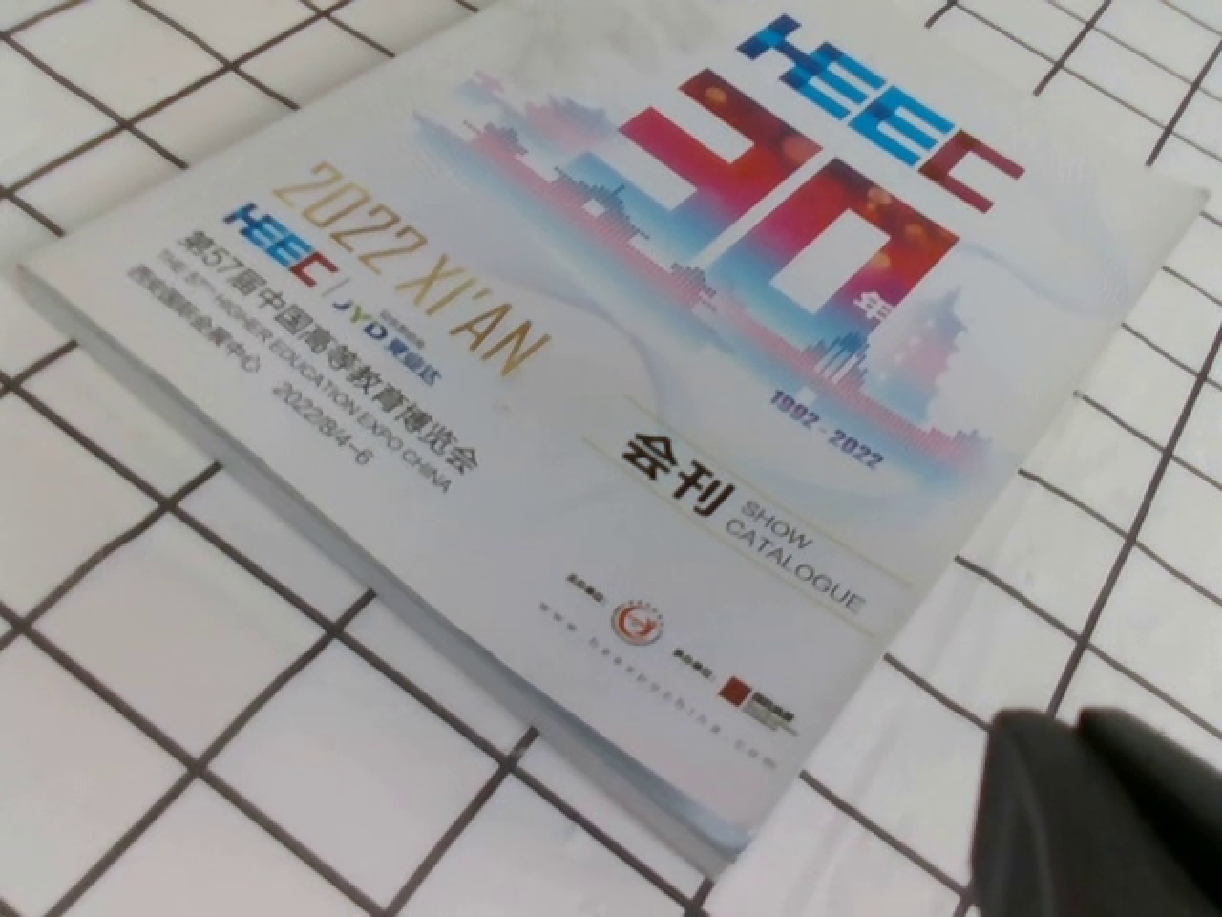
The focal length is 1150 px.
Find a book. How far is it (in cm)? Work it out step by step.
Position in the image: (631, 365)
Opposite edges: (390, 65), (964, 542)
Size in pixels = sqrt((964 - 390)^2 + (542 - 65)^2) = 746 px
Real size: about 20.9 cm
Depth = focal length * real size / size in pixels = 1150 * 20.9 / 746 = 32.2 cm
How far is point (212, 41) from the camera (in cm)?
33.7
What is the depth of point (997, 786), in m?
0.113
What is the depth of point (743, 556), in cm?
27.6
